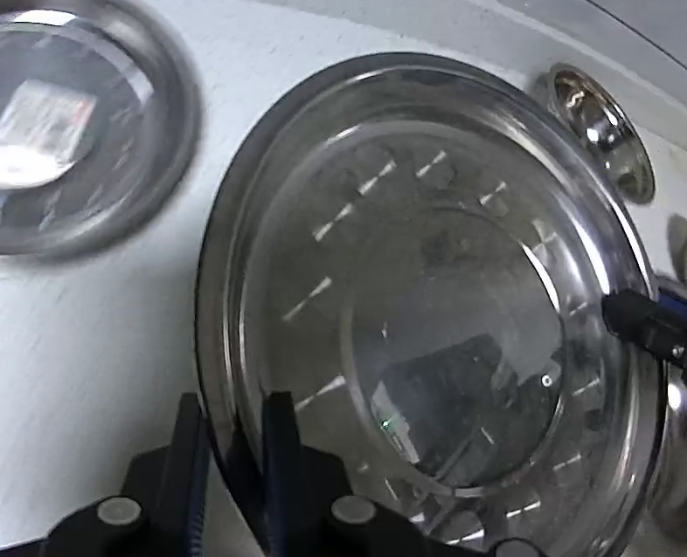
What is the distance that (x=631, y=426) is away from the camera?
7.08 inches

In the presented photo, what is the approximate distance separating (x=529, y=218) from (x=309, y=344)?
0.101 metres

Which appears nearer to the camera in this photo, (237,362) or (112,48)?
(237,362)

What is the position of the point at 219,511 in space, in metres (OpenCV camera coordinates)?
(-0.043, 0.087, 0.184)

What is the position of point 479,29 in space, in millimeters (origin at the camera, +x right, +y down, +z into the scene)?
(105, -177, 353)

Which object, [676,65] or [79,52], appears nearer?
[79,52]

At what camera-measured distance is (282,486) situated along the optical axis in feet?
0.281

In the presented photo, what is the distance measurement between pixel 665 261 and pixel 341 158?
0.397 metres

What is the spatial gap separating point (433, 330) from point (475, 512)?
0.056 m

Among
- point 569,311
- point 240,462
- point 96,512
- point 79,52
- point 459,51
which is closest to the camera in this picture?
point 96,512

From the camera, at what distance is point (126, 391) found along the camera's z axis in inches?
7.24

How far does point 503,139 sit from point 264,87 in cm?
13.9

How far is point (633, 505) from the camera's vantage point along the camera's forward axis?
16.3 centimetres

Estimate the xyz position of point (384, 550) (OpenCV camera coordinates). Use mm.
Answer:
(7, 39, 70)

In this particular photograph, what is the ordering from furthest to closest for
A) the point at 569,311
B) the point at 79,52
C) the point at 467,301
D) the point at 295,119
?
the point at 79,52 > the point at 569,311 > the point at 467,301 > the point at 295,119

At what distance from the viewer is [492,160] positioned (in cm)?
18.5

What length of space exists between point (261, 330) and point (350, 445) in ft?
0.123

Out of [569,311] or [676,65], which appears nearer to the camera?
[569,311]

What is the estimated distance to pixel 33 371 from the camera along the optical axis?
169 millimetres

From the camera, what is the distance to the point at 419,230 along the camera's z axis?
0.529 ft

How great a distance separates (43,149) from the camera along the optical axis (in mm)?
201

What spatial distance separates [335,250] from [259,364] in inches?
1.54

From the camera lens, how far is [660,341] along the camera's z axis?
17.7 centimetres
